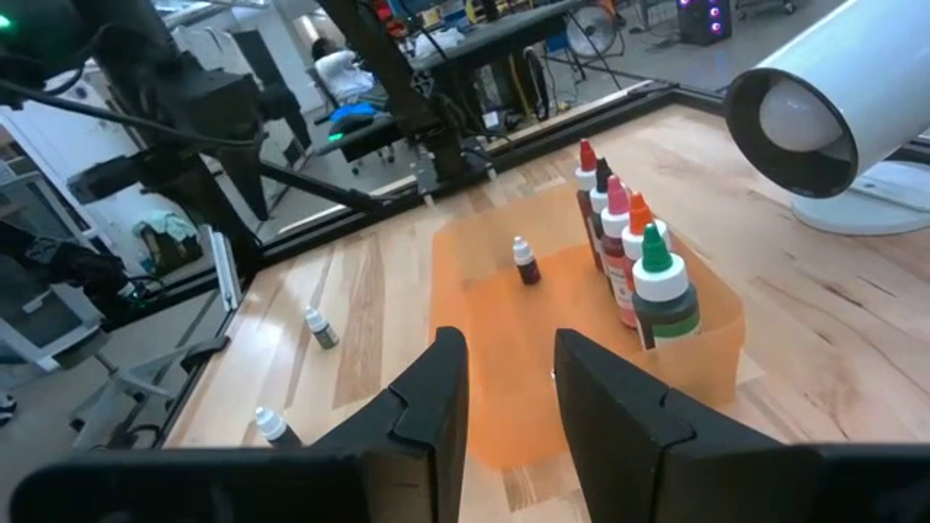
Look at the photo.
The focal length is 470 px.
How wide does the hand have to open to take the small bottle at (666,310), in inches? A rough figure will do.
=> 1 in
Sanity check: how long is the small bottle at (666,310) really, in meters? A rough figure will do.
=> 0.07 m
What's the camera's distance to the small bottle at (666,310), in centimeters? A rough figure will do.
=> 25 cm
